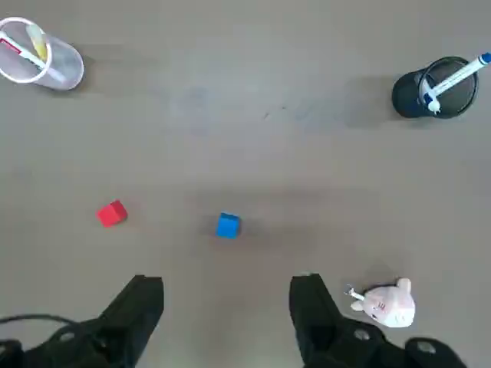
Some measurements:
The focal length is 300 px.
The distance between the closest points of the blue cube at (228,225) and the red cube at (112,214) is 17.0 centimeters.
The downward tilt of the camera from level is 80 degrees.
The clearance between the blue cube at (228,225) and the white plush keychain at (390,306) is 25.0 centimeters.
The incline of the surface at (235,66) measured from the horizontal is 0 degrees.
